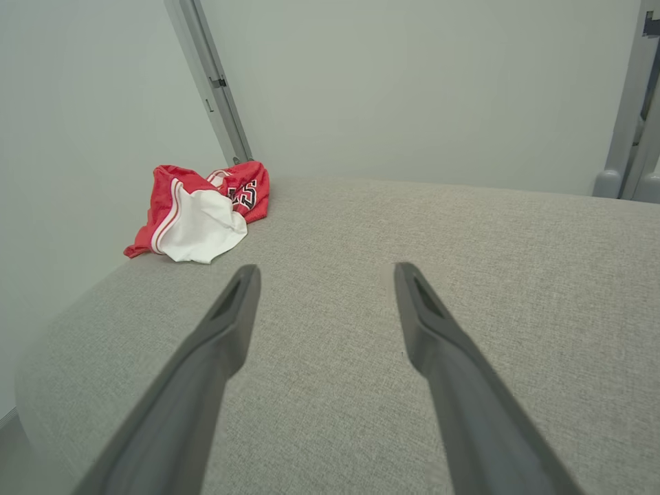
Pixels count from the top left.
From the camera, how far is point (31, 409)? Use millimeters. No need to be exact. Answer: The camera is 323 mm from point (31, 409).
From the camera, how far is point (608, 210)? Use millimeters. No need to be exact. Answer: The camera is 360 mm from point (608, 210).
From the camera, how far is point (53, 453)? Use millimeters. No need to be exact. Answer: The camera is 277 mm from point (53, 453).
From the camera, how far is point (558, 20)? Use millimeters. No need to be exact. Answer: The camera is 565 mm from point (558, 20).
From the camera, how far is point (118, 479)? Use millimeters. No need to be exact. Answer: The camera is 51 mm from point (118, 479).
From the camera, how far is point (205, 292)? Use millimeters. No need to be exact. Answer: The camera is 373 mm from point (205, 292).
